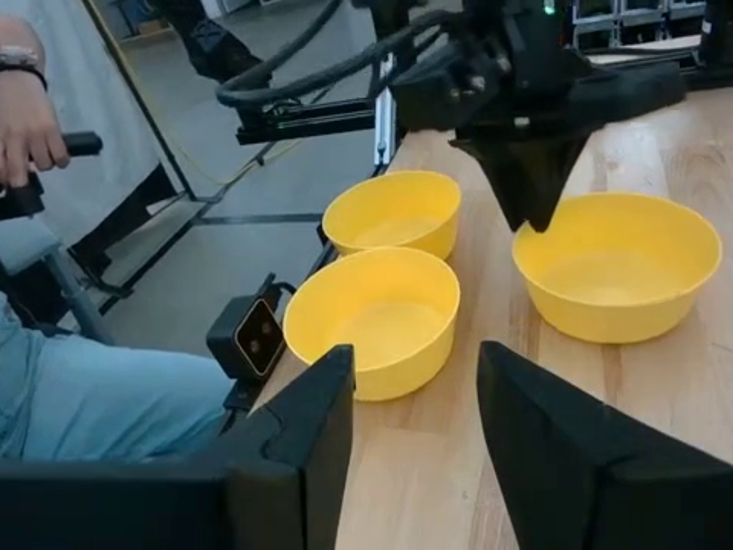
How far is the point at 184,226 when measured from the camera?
98.95 inches

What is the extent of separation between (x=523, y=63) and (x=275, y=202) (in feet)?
7.604

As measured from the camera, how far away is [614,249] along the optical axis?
1.186 ft

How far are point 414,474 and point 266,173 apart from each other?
2714mm

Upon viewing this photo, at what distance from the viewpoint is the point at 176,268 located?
2.232 meters

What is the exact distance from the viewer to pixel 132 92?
92.09 inches

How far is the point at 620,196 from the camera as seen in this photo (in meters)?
0.343

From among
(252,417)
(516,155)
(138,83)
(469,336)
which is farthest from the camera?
(138,83)

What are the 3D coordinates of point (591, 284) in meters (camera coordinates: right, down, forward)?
(0.158, 0.007, 0.348)

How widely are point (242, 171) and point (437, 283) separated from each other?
2738 millimetres

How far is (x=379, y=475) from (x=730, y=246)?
294 mm

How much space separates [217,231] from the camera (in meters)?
2.427

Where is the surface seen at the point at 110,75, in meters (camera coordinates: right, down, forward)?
(-1.151, -0.897, 2.218)

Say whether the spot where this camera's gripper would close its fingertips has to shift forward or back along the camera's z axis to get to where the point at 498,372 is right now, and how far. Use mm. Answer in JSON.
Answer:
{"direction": "back", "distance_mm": 18}

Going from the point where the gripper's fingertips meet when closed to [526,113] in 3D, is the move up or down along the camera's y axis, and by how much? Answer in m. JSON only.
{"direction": "up", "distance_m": 0.110}

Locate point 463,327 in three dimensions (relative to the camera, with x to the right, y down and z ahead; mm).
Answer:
(69, 38, 356)

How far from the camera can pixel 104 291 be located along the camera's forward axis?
2.146 m

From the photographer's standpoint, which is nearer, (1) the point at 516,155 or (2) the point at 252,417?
(2) the point at 252,417

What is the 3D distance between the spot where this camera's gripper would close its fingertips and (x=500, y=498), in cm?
18.7

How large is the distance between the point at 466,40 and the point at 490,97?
0.126 ft

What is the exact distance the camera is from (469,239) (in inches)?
17.20

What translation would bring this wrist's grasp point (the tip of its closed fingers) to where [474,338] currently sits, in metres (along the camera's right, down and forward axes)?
(0.065, 0.025, 0.237)

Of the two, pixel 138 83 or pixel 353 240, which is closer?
pixel 353 240

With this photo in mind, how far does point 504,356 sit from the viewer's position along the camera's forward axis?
0.098 meters

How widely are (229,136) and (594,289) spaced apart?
324.8 cm

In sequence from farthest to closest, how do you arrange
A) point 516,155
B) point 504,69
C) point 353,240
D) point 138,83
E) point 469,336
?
point 138,83 > point 353,240 > point 469,336 > point 516,155 > point 504,69

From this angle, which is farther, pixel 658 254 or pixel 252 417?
pixel 658 254
